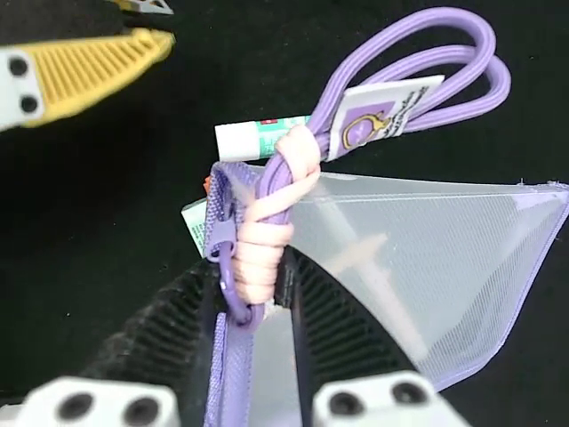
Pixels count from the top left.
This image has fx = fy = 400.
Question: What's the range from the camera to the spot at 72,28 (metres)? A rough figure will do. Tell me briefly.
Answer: 0.14 metres from the camera.

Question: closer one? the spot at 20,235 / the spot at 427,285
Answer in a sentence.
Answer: The spot at 20,235 is closest.

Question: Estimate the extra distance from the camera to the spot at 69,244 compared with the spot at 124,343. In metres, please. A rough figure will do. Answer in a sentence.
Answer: The gap is 0.13 metres.

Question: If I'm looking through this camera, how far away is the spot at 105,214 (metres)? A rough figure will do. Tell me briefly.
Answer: 0.22 metres.

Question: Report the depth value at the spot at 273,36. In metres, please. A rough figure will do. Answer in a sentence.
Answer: The camera is 0.22 metres from the spot at 273,36.

